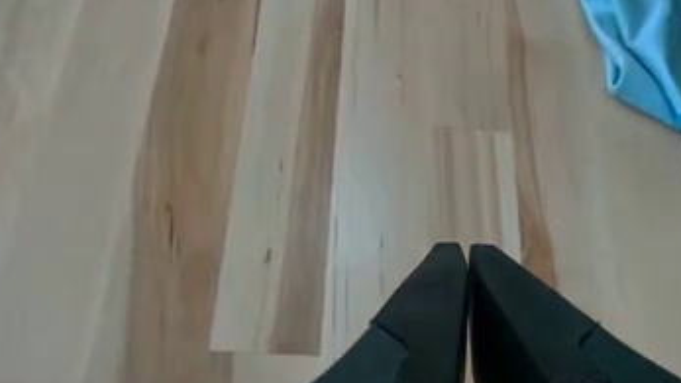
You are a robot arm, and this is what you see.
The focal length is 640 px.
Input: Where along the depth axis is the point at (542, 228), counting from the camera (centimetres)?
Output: That's 29.1 cm.
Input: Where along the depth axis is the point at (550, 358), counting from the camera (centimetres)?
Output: That's 6.5 cm.
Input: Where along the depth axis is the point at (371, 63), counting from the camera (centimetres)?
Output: That's 32.7 cm.
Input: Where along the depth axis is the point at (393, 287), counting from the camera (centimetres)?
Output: That's 27.7 cm.
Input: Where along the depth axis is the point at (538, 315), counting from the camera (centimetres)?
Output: That's 7.5 cm.
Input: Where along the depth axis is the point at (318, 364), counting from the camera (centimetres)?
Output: That's 26.2 cm.
